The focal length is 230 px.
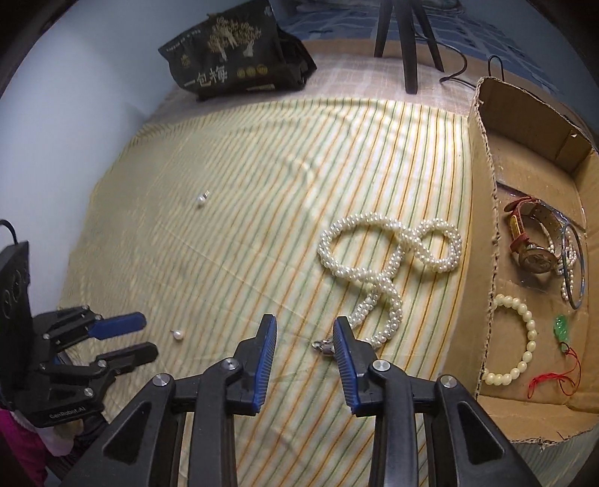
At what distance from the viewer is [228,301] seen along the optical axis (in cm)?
17.1

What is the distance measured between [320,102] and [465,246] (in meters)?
0.210

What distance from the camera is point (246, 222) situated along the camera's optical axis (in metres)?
0.189

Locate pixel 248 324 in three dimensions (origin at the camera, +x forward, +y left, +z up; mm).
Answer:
(160, 38, -46)

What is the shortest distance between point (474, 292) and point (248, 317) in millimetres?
148

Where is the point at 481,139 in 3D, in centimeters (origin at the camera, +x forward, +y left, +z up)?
(9.6, -11.2, 7.5)

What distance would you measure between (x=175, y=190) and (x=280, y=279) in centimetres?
18.2

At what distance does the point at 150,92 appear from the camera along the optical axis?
35.4 cm

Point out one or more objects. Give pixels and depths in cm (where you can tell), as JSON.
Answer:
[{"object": "box", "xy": [481, 206], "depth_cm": 10.3}, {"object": "necklace", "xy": [389, 259]}]

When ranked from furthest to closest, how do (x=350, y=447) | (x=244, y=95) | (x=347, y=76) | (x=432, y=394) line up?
(x=244, y=95) → (x=347, y=76) → (x=350, y=447) → (x=432, y=394)

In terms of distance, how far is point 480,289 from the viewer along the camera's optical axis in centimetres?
8.6

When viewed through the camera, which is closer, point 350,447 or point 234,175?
point 350,447

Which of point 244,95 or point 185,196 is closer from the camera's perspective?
point 185,196

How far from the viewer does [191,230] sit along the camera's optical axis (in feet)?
0.678

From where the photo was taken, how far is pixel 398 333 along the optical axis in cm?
13.1

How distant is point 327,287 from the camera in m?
0.153

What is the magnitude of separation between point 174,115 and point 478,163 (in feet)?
1.580

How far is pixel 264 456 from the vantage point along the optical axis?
124 millimetres
